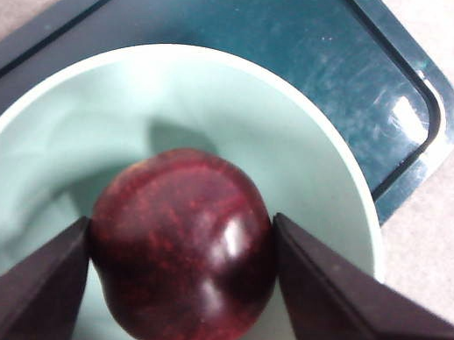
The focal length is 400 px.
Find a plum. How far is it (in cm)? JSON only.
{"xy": [181, 245], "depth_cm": 9.8}
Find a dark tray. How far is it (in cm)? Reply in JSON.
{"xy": [317, 25], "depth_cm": 18.6}
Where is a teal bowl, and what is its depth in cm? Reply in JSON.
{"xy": [160, 55], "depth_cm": 11.6}
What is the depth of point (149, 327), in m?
0.101
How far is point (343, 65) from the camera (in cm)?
18.5
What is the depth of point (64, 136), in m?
0.131
